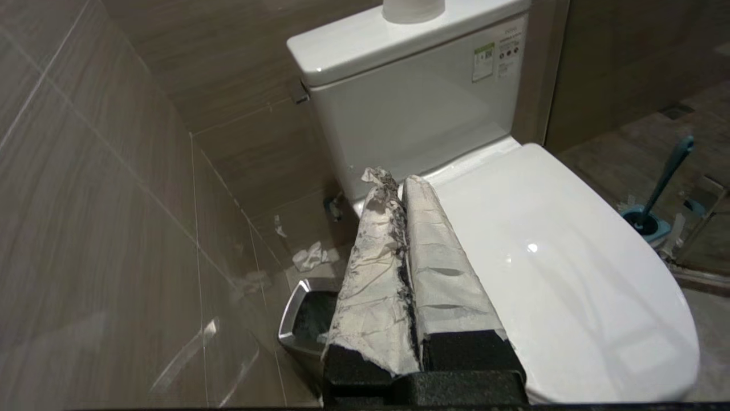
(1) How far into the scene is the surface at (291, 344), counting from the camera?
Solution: 0.796 m
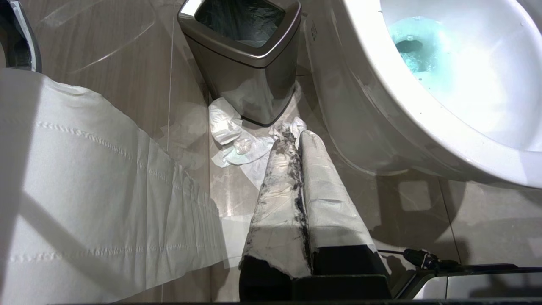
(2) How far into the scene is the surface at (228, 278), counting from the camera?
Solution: 0.664 m
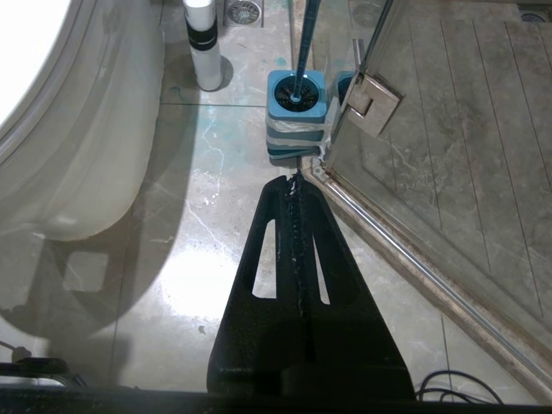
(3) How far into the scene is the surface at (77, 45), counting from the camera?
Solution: 0.361 m
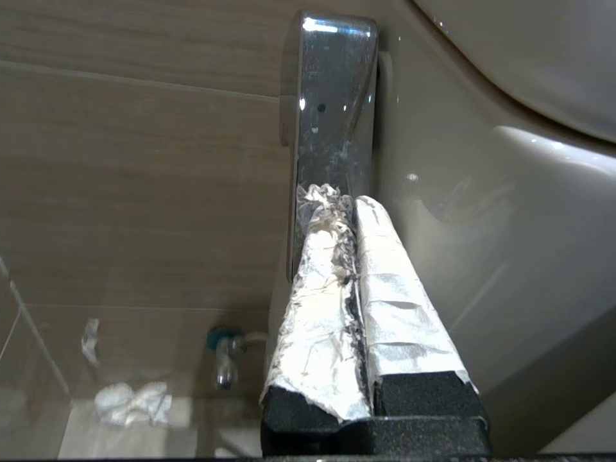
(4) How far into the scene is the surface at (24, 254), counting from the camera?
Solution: 0.460 m
